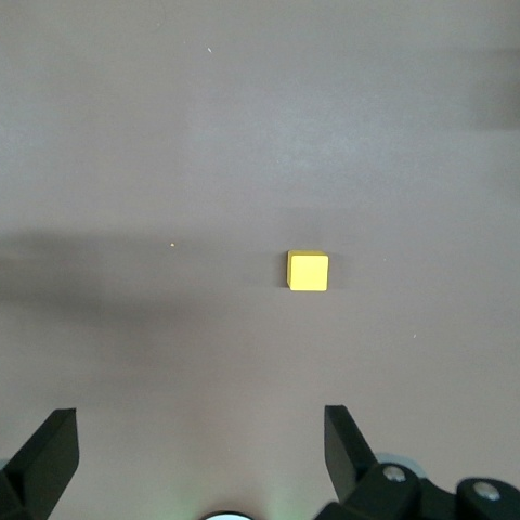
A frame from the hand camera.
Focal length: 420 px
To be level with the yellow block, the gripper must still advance 40.7 cm.
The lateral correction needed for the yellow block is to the right.
